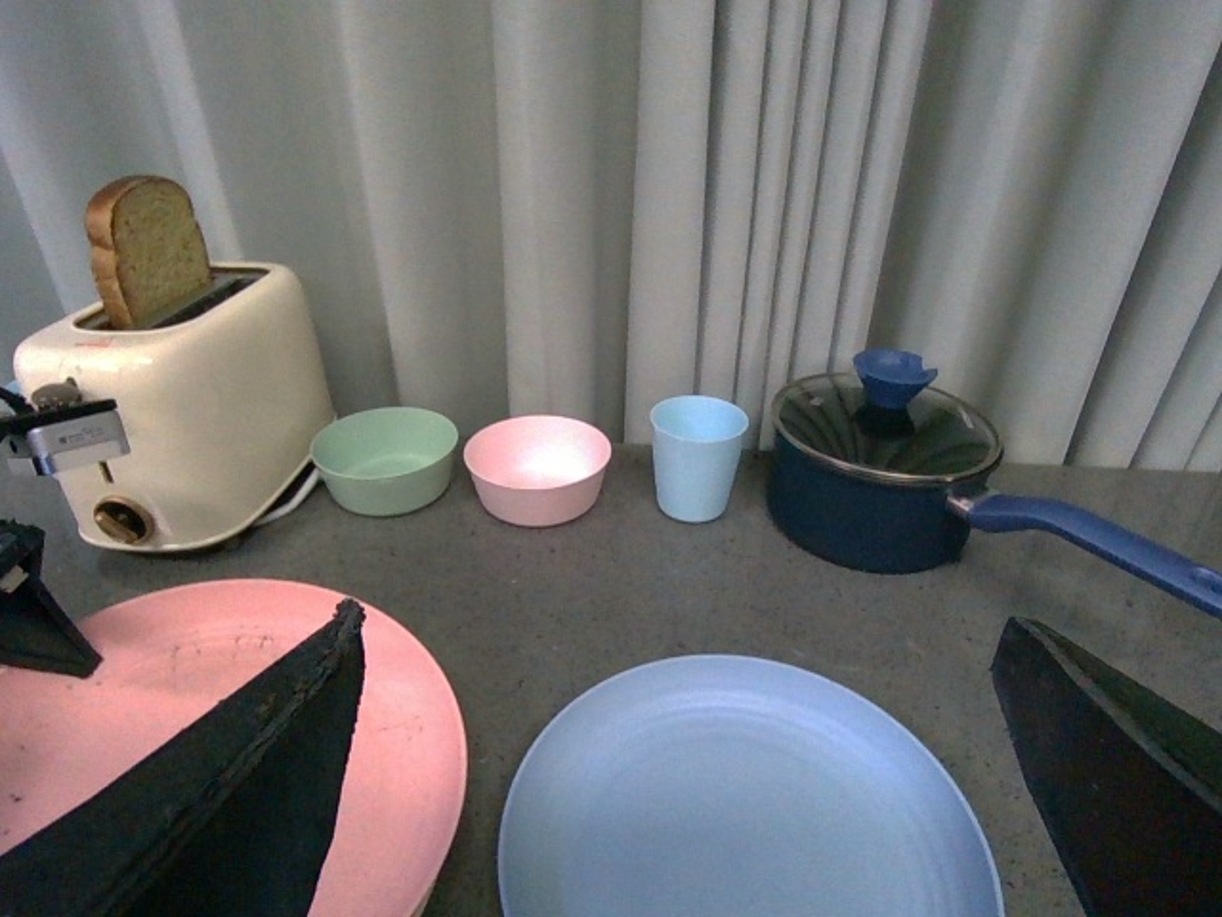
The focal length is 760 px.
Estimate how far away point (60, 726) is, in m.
0.390
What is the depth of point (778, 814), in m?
0.377
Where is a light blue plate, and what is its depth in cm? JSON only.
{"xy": [701, 784], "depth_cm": 39.1}
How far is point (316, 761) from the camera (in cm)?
8.5
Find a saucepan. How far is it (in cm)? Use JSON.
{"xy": [884, 463], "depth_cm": 51.8}
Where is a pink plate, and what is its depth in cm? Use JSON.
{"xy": [180, 648], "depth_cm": 43.0}
